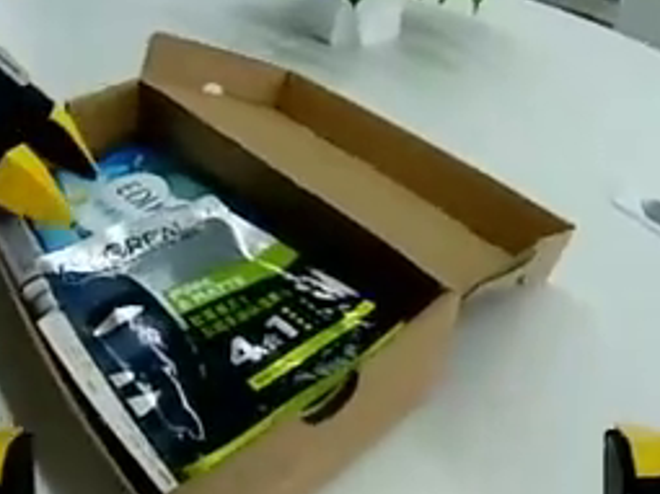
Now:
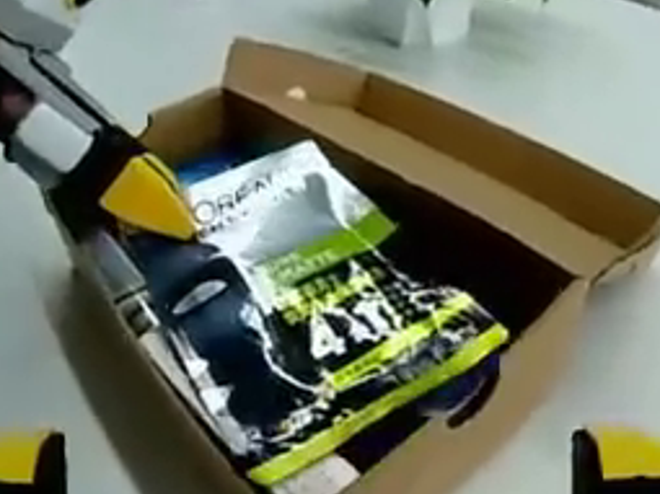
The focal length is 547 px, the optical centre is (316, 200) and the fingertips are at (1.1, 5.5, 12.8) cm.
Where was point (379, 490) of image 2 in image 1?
[240, 478]
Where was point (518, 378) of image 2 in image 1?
[384, 382]
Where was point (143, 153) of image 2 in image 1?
[20, 145]
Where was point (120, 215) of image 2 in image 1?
[0, 203]
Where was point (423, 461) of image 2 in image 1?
[289, 454]
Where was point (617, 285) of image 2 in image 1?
[502, 298]
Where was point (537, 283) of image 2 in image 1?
[417, 290]
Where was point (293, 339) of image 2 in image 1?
[187, 331]
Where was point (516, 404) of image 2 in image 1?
[387, 406]
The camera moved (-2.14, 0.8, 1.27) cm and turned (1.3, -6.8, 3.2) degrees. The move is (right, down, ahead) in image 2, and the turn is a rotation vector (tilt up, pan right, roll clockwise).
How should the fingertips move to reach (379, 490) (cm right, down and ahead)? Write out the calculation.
Same point in image 1: (240, 478)
Lens distortion: too large to triangulate
Estimated depth ≈ 15.5 cm
Right of the camera ≈ 2.0 cm
Down from the camera ≈ 9.2 cm
From the fingertips = (right, down, depth) - fingertips = (2.0, 9.2, 15.5) - (1.1, 5.5, 12.8) = (0.9, 3.7, 2.7) cm
Would closing now pinch that exact spot? no
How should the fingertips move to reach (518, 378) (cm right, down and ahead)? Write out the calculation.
Same point in image 1: (384, 382)
Lens distortion: too large to triangulate
Estimated depth ≈ 19.8 cm
Right of the camera ≈ 8.0 cm
Down from the camera ≈ 7.1 cm
From the fingertips = (right, down, depth) - fingertips = (8.0, 7.1, 19.8) - (1.1, 5.5, 12.8) = (6.9, 1.6, 7.0) cm
Would closing now pinch that exact spot? no
